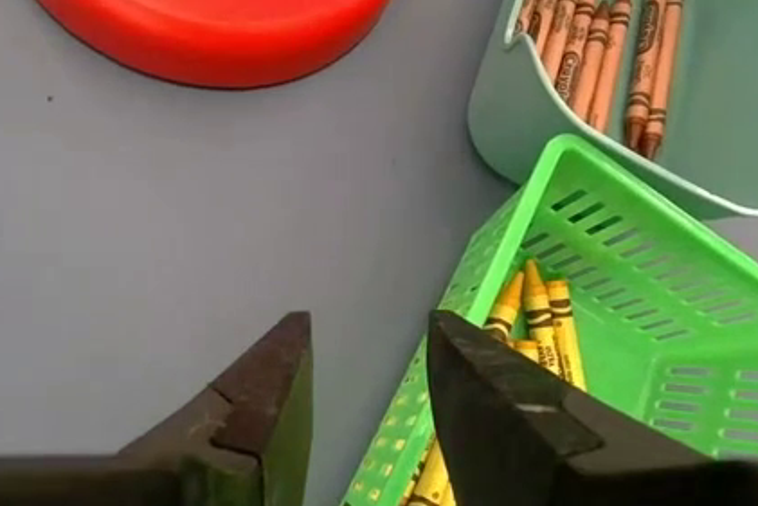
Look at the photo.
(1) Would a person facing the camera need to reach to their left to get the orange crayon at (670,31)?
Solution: yes
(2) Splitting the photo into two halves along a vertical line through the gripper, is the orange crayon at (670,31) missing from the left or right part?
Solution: left
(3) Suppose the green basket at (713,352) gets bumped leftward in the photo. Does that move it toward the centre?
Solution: yes
